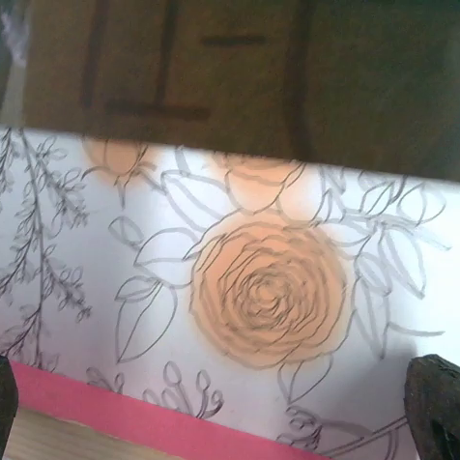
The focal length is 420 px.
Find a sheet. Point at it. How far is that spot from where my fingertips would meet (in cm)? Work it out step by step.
Where the fingertips would meet: pixel (207, 382), depth ≈ 9.5 cm
Sheet: pixel (233, 285), depth ≈ 10.7 cm
Forward = object depth - fingertip depth = 10.7 - 9.5 = 1.2 cm
Right of the fingertips ≈ 0.7 cm
Down from the fingertips ≈ -2.0 cm
Total distance = √(forward² + right² + down²) = √(1.2² + 0.7² + (-2.0)²) = 2.4 cm
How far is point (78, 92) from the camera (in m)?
0.113
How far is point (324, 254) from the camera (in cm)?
10.1
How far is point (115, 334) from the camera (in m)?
0.115
